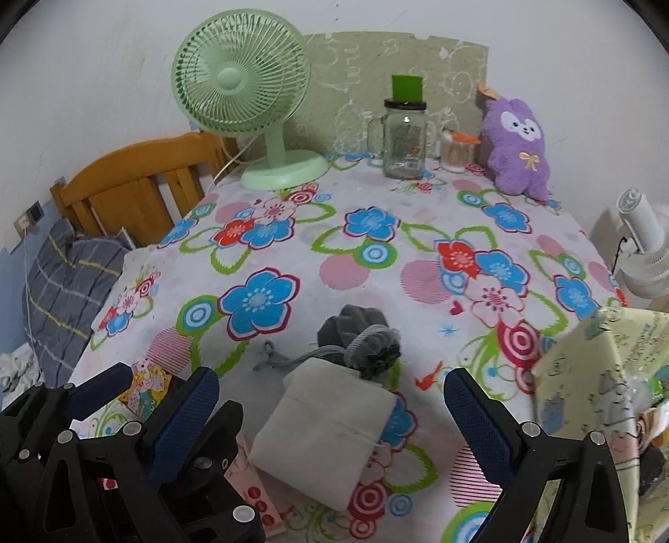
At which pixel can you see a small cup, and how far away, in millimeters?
[456, 151], 453 millimeters

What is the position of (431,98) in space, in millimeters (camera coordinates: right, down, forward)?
(197, -358, 460)

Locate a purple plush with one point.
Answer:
(519, 151)

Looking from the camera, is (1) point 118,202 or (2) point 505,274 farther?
(1) point 118,202

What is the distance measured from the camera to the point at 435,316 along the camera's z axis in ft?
0.775

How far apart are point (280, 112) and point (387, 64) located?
0.265 meters

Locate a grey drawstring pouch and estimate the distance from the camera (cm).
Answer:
(360, 343), 18.3 cm

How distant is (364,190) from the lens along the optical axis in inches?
16.82

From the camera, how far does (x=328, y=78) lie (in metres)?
0.466

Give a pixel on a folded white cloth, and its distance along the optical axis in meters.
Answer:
(329,428), 0.149 meters

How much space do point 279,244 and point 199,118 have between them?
256 millimetres

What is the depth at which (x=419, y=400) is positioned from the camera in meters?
0.180

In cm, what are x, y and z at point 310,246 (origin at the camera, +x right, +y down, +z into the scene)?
(-2.9, -2.9, 32.5)

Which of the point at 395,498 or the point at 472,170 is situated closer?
the point at 395,498

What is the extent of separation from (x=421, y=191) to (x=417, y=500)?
0.414 meters

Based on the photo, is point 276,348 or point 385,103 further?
point 385,103

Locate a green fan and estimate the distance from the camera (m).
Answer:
(244, 84), 0.298 m

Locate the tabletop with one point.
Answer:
[333,236]

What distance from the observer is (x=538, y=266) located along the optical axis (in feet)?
0.904

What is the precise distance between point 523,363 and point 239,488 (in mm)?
244

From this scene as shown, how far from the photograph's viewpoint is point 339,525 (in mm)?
117

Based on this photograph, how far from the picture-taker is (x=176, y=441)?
65 mm

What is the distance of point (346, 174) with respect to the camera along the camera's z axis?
483 millimetres
